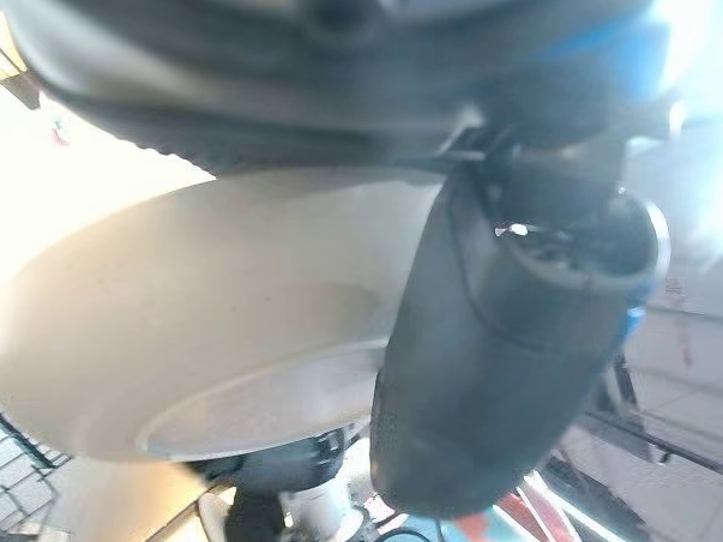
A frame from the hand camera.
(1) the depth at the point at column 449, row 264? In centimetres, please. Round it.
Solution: Maybe 5 cm.
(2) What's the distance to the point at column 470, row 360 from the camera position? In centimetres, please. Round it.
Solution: It's about 5 cm away.
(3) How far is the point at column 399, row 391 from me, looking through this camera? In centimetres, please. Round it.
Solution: I'd estimate 6 cm.
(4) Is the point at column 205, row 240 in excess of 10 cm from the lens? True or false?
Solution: false
